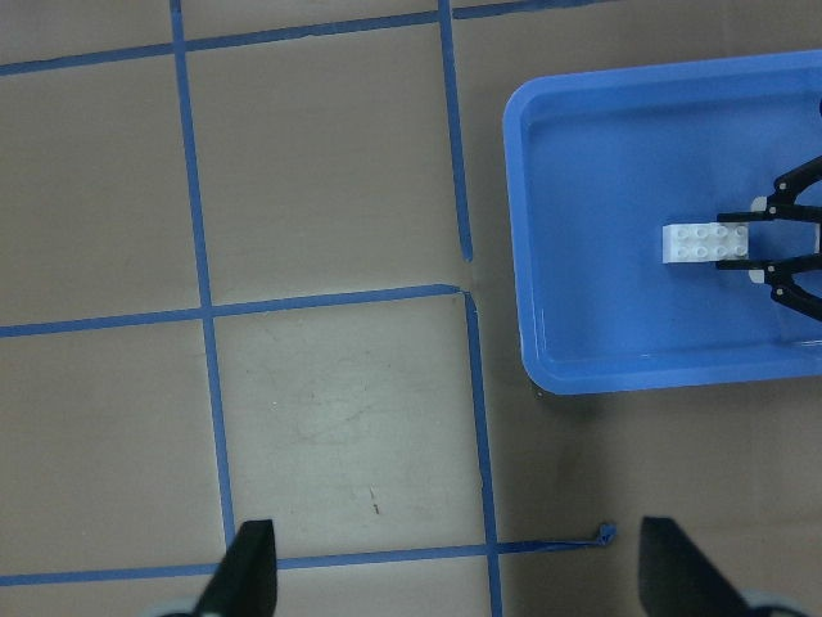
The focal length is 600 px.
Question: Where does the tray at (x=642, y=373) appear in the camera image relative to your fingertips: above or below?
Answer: Above.

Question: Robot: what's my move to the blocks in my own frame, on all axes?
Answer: Right: 229 mm / up: 77 mm / forward: 354 mm.

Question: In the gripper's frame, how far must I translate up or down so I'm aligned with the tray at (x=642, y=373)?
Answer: Down: 33 mm.

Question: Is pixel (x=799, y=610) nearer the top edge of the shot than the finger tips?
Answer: No.

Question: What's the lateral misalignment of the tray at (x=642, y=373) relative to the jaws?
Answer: Right: 176 mm.

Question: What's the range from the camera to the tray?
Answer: Approximately 498 mm.

